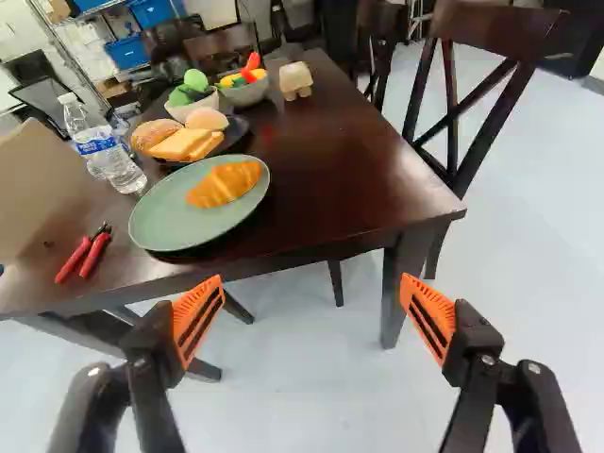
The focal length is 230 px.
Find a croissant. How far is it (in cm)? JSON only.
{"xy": [226, 184], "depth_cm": 36.5}
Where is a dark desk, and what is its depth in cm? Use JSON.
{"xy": [340, 159], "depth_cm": 41.6}
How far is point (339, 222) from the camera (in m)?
0.311
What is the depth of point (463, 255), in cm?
97.2
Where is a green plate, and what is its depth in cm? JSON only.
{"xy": [157, 218], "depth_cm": 38.0}
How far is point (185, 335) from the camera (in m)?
0.129
